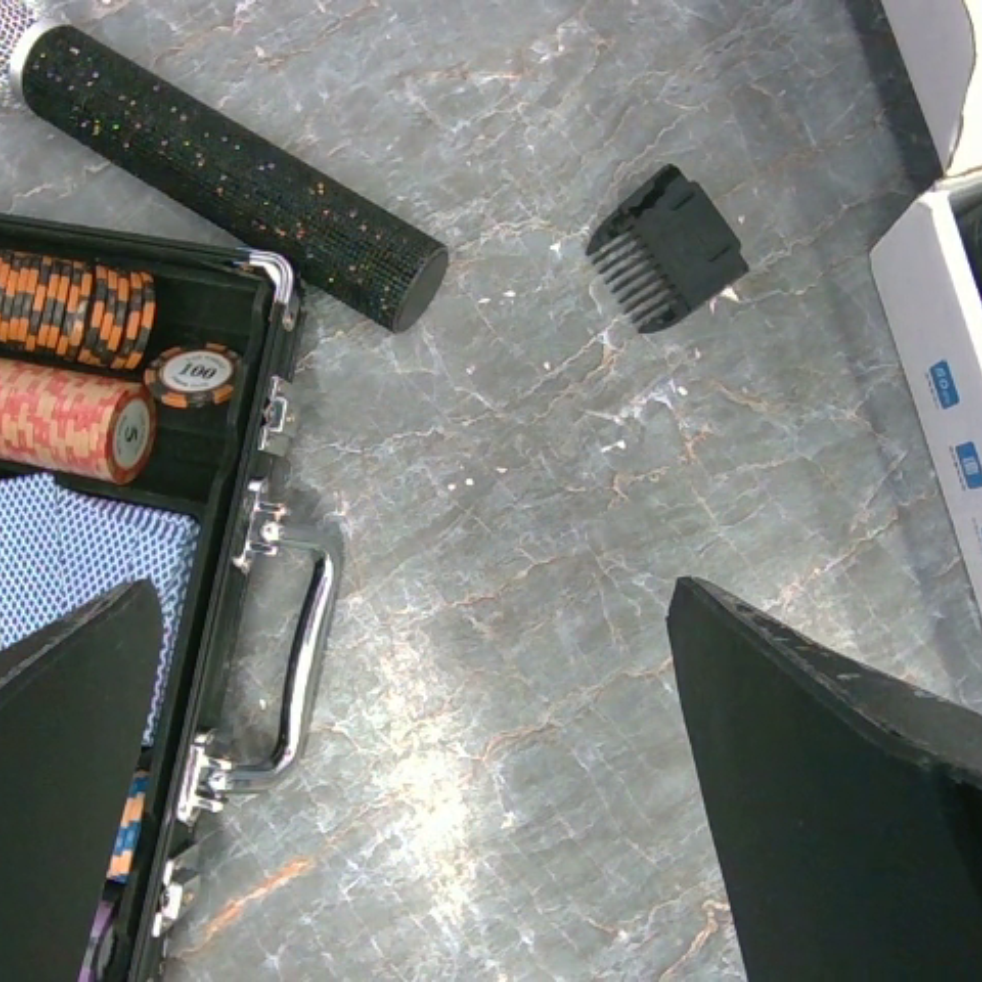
The square-set comb is where the black cylinder has to end up. Which way does it move, left or right?
Answer:
right
Is the width of the square-set comb under 80mm? (Y/N)
Answer:
Y
